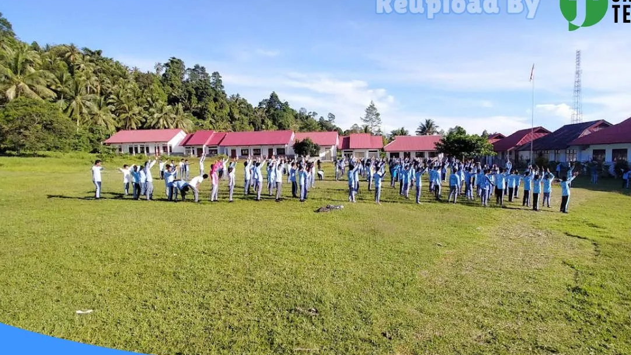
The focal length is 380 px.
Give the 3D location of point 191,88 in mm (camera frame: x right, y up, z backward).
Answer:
(-19584, 14126, -61967)

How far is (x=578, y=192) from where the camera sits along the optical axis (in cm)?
1657

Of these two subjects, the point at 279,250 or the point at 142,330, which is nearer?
the point at 142,330

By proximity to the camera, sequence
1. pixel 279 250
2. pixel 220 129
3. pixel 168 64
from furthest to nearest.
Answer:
pixel 168 64, pixel 220 129, pixel 279 250

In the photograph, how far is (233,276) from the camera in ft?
19.1

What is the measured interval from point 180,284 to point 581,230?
359 inches

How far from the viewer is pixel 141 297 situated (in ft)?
16.7

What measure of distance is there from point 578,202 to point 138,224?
47.7 feet

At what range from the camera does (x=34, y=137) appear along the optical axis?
2987 centimetres

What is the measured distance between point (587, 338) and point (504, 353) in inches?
41.5

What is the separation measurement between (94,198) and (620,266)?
14487mm

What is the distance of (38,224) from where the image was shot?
9.19m

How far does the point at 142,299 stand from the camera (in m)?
5.04

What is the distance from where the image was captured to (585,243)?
7825 millimetres

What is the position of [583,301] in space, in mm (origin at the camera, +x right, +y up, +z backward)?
(3536, -1633, -4877)

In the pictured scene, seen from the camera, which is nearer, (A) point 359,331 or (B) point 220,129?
(A) point 359,331

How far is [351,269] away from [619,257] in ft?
16.4

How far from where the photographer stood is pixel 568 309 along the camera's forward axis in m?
4.68

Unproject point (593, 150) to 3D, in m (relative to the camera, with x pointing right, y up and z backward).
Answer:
(19.81, 1.92, -26.27)

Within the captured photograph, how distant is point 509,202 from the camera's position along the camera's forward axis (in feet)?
45.7

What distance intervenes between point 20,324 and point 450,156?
32477 mm

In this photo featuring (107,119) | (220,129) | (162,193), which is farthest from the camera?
(220,129)

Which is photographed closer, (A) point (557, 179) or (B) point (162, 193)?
(B) point (162, 193)
